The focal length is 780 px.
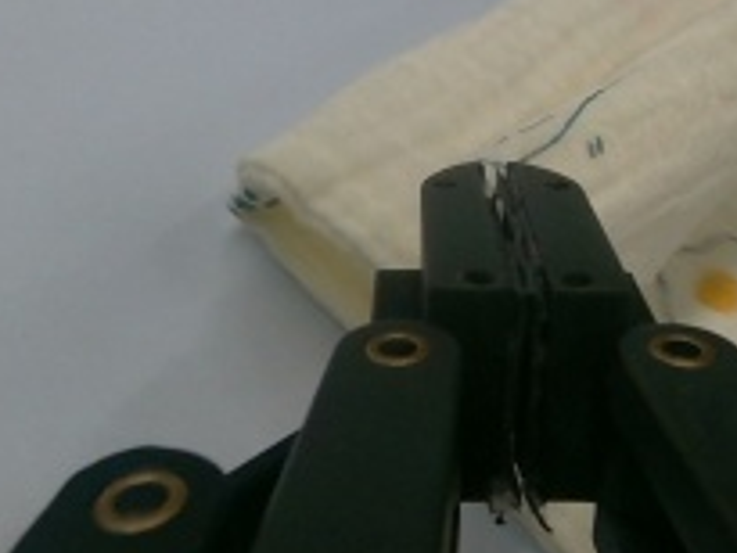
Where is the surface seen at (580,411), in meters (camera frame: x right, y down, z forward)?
(0.023, 0.014, 0.083)

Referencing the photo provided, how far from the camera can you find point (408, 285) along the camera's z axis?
0.095 meters

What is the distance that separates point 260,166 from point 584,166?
6.5 cm

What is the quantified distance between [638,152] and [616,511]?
6.9 cm

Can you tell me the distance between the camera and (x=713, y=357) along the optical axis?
7.3 cm

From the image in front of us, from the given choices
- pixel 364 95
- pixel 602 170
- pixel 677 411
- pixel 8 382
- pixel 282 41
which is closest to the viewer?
pixel 677 411

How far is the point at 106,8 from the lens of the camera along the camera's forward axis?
0.206 metres

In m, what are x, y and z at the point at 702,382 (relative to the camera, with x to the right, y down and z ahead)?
(0.031, 0.010, 0.069)

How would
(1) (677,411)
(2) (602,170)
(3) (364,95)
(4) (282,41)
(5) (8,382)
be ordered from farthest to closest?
(4) (282,41) > (3) (364,95) > (5) (8,382) > (2) (602,170) > (1) (677,411)

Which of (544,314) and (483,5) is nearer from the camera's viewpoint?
(544,314)

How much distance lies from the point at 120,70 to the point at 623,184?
127mm

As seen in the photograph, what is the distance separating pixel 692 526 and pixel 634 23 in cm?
14.8

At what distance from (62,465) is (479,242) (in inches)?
3.54

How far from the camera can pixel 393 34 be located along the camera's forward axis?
19.8 cm

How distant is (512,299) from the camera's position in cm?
8.2

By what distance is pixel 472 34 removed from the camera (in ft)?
0.586

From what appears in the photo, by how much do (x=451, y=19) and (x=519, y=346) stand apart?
13.7 cm

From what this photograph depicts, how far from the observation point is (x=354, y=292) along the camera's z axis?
0.142 meters

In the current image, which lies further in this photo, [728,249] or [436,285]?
[728,249]

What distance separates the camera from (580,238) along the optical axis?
90 millimetres

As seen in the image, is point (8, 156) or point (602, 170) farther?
point (8, 156)

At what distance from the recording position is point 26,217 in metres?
0.170

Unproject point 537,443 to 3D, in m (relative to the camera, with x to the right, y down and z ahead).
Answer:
(0.019, 0.018, 0.085)
